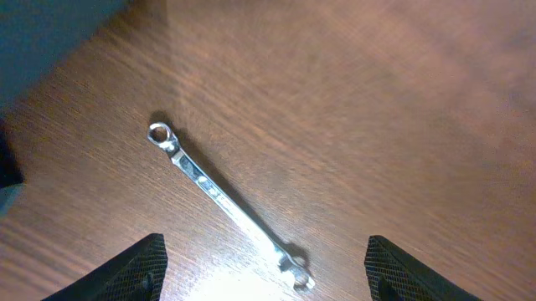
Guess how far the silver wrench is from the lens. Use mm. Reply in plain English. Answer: I'd estimate 191mm.
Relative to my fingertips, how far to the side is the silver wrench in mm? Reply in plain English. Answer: 74mm left to line up with the silver wrench.
